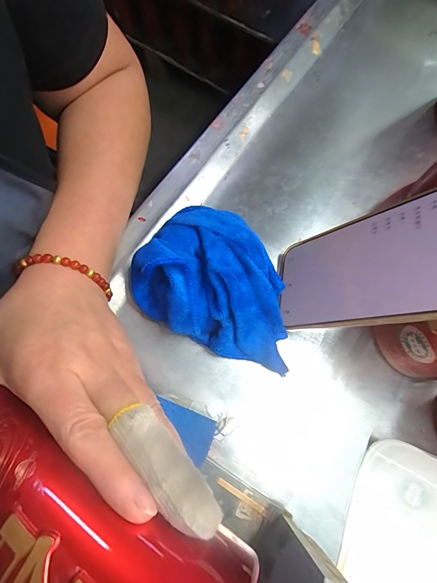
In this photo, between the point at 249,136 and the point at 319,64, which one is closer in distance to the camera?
the point at 249,136

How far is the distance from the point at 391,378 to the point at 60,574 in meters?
0.255

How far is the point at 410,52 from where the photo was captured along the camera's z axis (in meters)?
0.462

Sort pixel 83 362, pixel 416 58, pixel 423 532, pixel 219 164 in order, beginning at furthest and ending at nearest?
pixel 416 58, pixel 219 164, pixel 423 532, pixel 83 362

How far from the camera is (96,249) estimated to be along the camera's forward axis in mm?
233

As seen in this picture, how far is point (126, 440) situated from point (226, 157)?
10.72 inches

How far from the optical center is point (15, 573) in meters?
0.116

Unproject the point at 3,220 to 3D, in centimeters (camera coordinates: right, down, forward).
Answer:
(-13.5, -4.4, 19.9)

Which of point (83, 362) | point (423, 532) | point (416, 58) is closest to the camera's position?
point (83, 362)

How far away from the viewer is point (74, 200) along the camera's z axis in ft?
0.776

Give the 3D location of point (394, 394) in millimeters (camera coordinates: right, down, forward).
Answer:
(146, 85, 262)

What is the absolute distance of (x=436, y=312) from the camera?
0.162 m

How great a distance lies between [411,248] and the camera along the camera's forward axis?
7.68 inches

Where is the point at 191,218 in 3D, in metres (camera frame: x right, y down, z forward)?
(-0.021, -0.058, 0.251)

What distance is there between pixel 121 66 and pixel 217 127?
0.332ft

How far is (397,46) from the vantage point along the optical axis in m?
0.468

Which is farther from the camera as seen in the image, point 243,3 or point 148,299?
point 243,3

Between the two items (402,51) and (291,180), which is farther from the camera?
(402,51)

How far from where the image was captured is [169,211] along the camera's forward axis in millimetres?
292

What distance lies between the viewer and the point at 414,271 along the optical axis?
8.14 inches

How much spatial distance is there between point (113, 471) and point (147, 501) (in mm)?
19

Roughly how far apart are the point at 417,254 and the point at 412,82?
33.3 cm

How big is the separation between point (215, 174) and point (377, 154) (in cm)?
17.4
